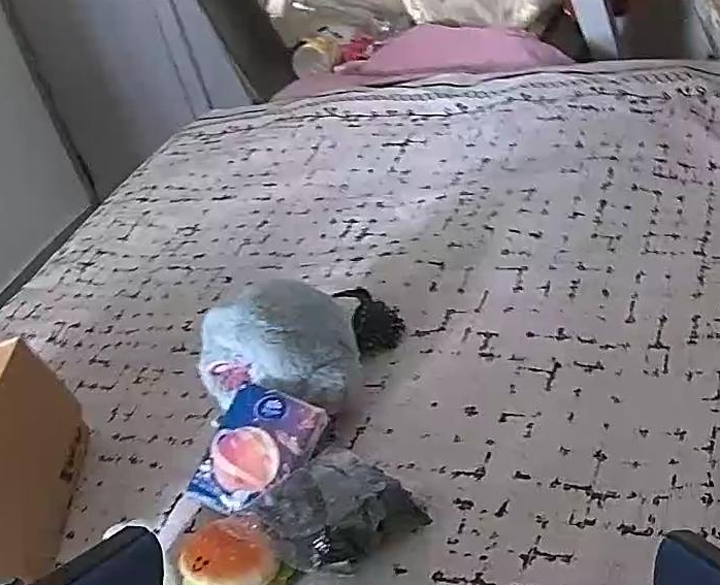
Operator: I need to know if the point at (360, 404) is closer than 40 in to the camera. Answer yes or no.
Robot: yes
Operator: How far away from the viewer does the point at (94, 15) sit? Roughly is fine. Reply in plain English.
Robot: The estimated depth of the point at (94, 15) from the camera is 64 in.
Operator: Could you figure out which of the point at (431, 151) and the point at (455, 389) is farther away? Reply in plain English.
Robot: Of the pair the point at (431, 151) and the point at (455, 389), the one farther out is the point at (431, 151).
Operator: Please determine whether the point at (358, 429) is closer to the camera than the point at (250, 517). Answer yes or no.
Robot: no
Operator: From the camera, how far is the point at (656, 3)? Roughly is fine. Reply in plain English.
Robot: Measured from the camera, the point at (656, 3) is 41 in away.
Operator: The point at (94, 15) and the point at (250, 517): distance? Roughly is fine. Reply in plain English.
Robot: Straight-line distance, the point at (94, 15) to the point at (250, 517): 62 in.
